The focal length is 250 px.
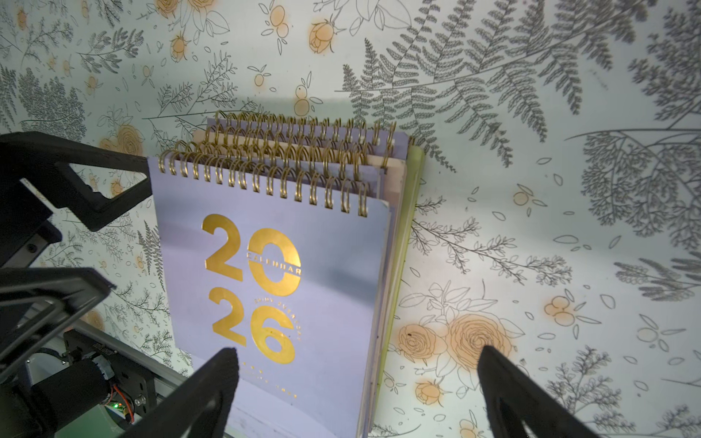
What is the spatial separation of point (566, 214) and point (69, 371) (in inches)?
22.32

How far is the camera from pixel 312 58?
0.172 meters

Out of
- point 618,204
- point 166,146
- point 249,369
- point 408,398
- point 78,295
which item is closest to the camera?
point 78,295

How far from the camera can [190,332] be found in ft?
0.586

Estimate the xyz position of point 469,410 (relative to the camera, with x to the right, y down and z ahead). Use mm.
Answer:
(84, 128, 177)

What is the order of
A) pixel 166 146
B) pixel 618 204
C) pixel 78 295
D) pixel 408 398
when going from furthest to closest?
pixel 166 146
pixel 408 398
pixel 618 204
pixel 78 295

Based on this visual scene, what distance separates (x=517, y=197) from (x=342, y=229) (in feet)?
0.352

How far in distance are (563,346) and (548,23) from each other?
0.170m

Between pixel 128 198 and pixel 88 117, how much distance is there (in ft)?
0.609

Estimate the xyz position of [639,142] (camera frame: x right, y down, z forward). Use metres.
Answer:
(0.142, -0.036, 0.121)

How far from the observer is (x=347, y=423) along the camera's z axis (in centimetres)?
14.2

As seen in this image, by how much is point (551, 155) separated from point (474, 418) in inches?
6.83

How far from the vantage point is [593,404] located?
0.149 meters

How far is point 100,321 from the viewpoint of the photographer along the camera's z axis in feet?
1.144

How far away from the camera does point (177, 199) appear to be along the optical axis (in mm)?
149

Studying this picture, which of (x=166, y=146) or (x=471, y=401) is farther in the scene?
(x=166, y=146)

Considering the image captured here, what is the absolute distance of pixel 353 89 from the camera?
0.166 meters

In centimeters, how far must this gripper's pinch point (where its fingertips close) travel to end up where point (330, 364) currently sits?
4.7

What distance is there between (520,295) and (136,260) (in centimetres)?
38.8

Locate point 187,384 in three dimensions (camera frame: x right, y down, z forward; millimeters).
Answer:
(-51, 46, 75)

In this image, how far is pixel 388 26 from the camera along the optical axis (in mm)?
152

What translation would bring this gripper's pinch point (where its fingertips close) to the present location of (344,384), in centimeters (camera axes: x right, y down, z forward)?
(-0.6, 3.3, 3.9)

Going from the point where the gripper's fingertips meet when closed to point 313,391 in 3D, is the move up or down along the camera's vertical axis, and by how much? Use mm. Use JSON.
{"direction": "down", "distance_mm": 44}

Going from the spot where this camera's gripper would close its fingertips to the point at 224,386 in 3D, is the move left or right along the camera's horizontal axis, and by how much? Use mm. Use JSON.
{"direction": "left", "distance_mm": 47}

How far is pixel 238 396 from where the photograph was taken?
18.3cm

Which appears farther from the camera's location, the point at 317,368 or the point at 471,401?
the point at 471,401
